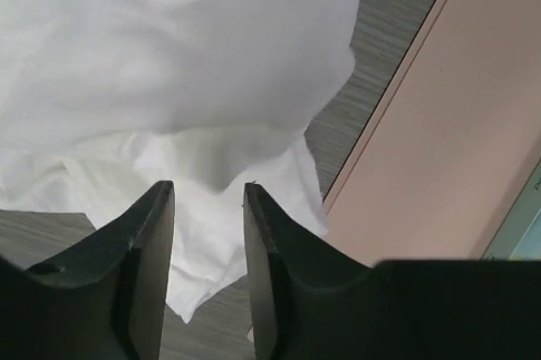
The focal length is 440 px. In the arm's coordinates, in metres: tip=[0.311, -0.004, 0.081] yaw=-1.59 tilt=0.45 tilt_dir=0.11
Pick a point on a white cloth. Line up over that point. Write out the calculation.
White cloth: pixel (160, 20)
Going straight down, the gripper lands at: (215, 134)
Offset right in the picture: about -0.022 m
Offset up in the picture: about 0.049 m
Picture right, in the arm's axes = (cos(yaw), sin(yaw)) = (cos(-1.59), sin(-1.59)) = (-0.019, -1.000)
Picture up, in the arm's axes = (-sin(yaw), cos(yaw)) = (1.000, -0.019)
Move = offset right * picture right + offset up * picture up = -0.022 * (-0.019, -1.000) + 0.049 * (1.000, -0.019) = (0.049, 0.021) m
New position = tip + move = (0.311, -0.004) + (0.049, 0.021) = (0.360, 0.017) m
Distance to move = sqrt(0.049^2 + 0.021^2) = 0.053 m
Lined up to begin with (within 0.02 m)? 0.053 >= 0.02, so no
